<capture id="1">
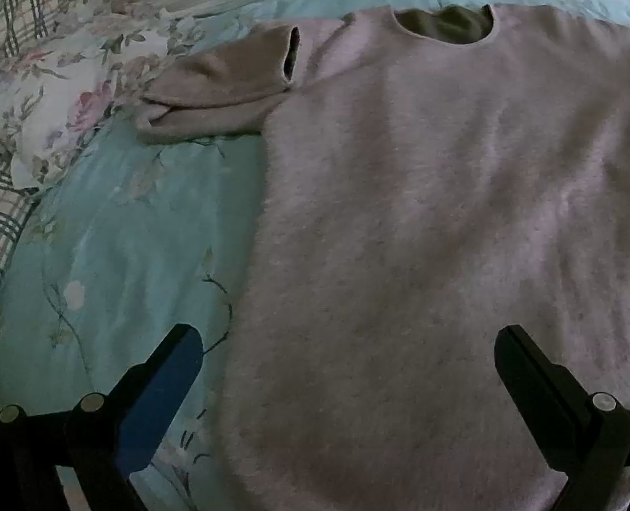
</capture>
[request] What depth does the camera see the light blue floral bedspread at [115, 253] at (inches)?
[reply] 10.5
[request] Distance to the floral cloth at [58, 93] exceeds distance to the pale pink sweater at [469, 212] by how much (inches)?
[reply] 6.7
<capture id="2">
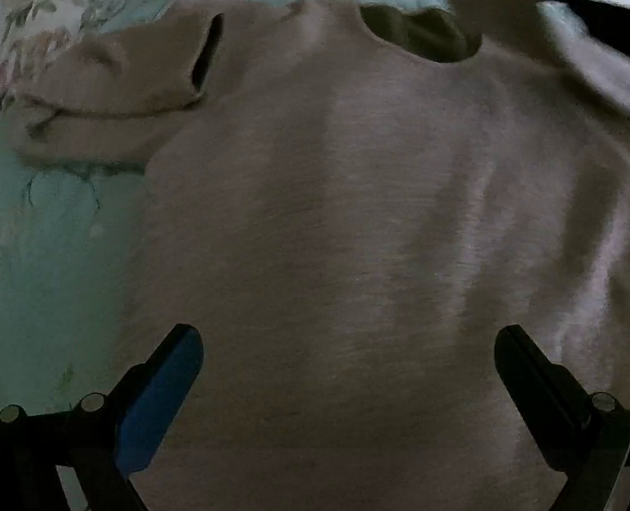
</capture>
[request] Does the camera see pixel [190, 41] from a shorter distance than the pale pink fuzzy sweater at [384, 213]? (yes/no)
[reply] no
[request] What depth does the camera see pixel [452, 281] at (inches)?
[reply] 7.0
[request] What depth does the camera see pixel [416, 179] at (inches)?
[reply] 8.2
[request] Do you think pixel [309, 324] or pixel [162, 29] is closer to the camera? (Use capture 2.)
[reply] pixel [309, 324]
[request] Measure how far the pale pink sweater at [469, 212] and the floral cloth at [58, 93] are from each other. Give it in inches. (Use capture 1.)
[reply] 22.1
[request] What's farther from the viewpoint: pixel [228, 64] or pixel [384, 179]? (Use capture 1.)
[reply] pixel [228, 64]
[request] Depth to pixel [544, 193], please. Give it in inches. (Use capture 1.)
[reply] 8.3
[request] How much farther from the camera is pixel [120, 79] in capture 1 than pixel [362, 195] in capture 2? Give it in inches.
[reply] 9.8
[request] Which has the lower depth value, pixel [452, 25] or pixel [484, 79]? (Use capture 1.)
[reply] pixel [484, 79]
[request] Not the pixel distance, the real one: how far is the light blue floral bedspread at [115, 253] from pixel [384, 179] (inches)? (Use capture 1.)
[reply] 9.0
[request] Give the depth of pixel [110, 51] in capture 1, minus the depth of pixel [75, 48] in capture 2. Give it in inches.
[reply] 6.3
